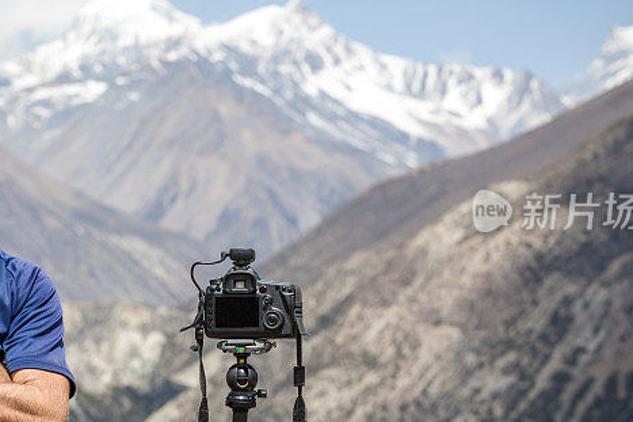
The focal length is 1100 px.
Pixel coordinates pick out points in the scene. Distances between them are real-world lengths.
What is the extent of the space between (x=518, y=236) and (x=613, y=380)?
1474 cm

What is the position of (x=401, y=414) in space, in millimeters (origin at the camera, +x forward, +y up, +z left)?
(74418, -13583, -5670)

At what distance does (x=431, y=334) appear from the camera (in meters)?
79.0

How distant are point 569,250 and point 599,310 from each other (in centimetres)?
566

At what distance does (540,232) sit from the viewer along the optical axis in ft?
261

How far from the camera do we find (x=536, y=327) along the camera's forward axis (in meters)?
75.8

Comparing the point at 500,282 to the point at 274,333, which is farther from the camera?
the point at 500,282

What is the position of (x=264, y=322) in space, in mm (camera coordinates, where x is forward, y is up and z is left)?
(5005, -504, 234)

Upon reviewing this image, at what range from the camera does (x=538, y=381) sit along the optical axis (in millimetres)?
71184

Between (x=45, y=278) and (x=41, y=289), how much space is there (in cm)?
8

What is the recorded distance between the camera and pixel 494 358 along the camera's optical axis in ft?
248

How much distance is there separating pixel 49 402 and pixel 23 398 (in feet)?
0.36

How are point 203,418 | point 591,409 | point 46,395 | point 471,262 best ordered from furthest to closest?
point 471,262 → point 591,409 → point 203,418 → point 46,395

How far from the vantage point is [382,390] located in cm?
7652

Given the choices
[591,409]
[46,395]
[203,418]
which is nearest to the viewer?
[46,395]

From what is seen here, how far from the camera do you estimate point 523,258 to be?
78361 millimetres

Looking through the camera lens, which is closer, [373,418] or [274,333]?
[274,333]

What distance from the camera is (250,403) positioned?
4902 mm

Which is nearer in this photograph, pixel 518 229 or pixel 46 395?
pixel 46 395

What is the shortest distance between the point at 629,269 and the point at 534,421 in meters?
12.1

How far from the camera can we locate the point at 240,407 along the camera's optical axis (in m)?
4.88

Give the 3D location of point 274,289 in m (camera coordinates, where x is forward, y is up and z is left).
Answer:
(5.04, -0.36, 0.19)

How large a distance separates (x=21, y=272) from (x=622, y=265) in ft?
240
